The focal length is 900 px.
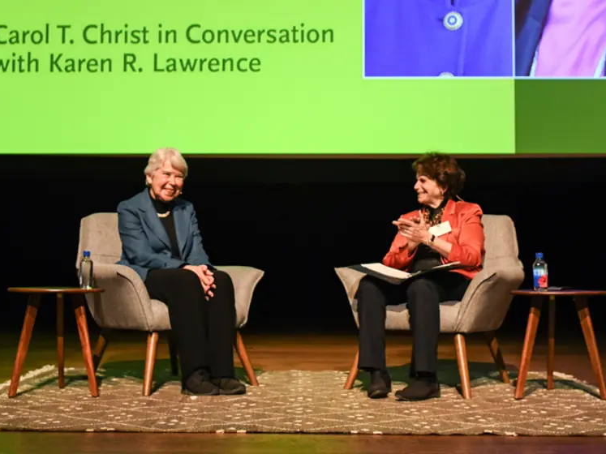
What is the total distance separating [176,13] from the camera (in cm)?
489

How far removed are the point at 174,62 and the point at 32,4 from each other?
0.83 m

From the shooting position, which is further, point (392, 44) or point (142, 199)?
point (392, 44)

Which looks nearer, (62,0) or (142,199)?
(142,199)

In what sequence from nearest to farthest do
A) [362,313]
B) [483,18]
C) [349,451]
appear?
[349,451]
[362,313]
[483,18]

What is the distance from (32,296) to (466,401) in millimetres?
1750

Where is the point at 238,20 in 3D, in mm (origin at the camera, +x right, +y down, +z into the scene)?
(-349, -1123, 4897)

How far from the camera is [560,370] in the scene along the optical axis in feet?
14.5

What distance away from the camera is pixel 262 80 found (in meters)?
4.89

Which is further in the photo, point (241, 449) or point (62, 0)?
point (62, 0)

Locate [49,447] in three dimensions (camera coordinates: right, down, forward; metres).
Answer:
(-0.74, 0.64, 2.61)

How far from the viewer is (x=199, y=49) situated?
4.88 metres

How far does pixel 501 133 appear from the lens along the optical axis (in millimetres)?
4850

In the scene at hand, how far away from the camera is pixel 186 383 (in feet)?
11.6

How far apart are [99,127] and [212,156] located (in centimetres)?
63

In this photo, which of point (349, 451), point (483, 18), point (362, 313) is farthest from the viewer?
point (483, 18)

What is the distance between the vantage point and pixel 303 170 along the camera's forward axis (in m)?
5.82

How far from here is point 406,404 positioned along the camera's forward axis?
11.0 ft

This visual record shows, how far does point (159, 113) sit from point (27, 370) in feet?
5.00

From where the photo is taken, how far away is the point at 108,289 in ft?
12.1

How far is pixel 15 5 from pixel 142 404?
2628mm

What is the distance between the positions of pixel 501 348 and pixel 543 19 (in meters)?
1.89

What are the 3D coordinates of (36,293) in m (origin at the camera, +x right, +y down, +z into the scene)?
(-1.05, 0.26, 3.54)
